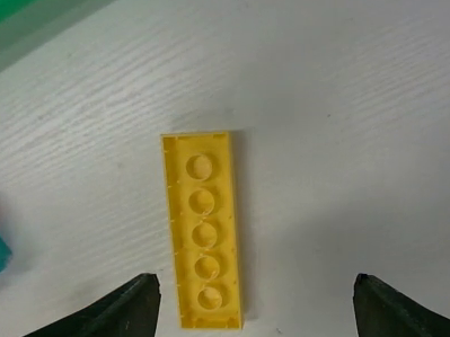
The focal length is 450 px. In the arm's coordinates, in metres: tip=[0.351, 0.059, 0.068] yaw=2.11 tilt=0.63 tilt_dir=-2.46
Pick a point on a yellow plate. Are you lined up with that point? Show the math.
Yellow plate: pixel (203, 228)
Spot straight below the gripper: (271, 233)
Gap right in the picture ~ -0.032 m
Gap up in the picture ~ 0.004 m
Picture right, in the arm's axes = (cos(yaw), sin(yaw)) = (cos(2.11), sin(2.11)) = (-0.513, 0.858)
Picture up, in the arm's axes = (-sin(yaw), cos(yaw)) = (-0.858, -0.513)
Move = gap right * picture right + gap up * picture up = -0.032 * (-0.513, 0.858) + 0.004 * (-0.858, -0.513) = (0.013, -0.030) m
Target = tip + move = (0.351, 0.059) + (0.013, -0.030) = (0.364, 0.029) m
Length of the move = sqrt(0.013**2 + (-0.030)**2) = 0.033 m
Lined up (within 0.02 m)? 0.033 >= 0.02, so no
